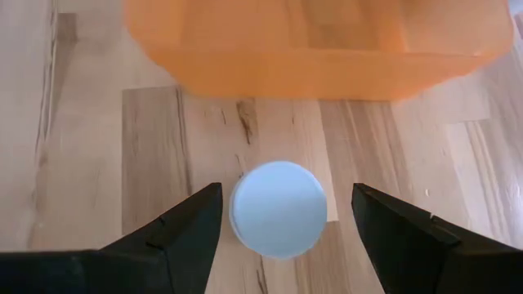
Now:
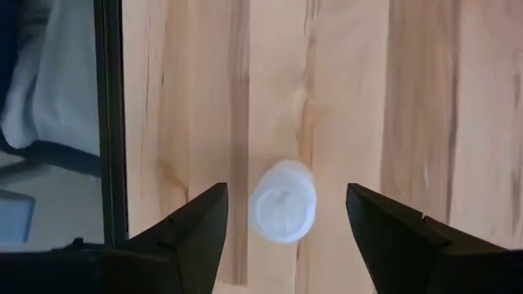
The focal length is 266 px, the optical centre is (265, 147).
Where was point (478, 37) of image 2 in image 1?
[202, 147]
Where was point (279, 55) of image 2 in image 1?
[8, 179]
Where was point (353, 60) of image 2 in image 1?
[89, 177]
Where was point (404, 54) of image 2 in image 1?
[138, 168]
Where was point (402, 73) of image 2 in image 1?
[138, 186]
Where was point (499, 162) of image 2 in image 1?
[240, 264]
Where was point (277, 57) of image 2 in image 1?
[5, 182]
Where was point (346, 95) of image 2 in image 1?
[82, 214]
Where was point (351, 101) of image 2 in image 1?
[87, 221]
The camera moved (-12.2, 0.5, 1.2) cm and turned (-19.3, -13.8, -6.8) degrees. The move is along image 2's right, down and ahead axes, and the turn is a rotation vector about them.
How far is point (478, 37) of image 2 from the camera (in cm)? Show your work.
In image 1: (202, 147)
Lens distortion: small
Corrected for the turn = (202, 147) rotated by (19.3, 13.8, 6.8) degrees = (272, 51)
Shift in x = 272 − 478 = -206 px
Pixels from centre = 272 − 265 = 7 px
Depth = (focal length × move right − pixels from centre × move ahead) / shift = (266 × (-12.2) − 7 × 1.2) / (-206) = (-3245.2 − 8.4) / (-206) = -3253.6 / (-206) = 15.8 cm
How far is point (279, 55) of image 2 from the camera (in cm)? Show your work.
In image 1: (8, 179)
Lens distortion: small
Corrected for the turn = (8, 179) rotated by (19.3, 13.8, 6.8) degrees = (108, 67)
Shift in x = 108 − 279 = -171 px
Pixels from centre = 108 − 265 = -157 px
Depth = (focal length × move right − pixels from centre × move ahead) / shift = (266 × (-12.2) − (-157) × 1.2) / (-171) = (-3245.2 − (-188.4)) / (-171) = -3056.8 / (-171) = 17.9 cm
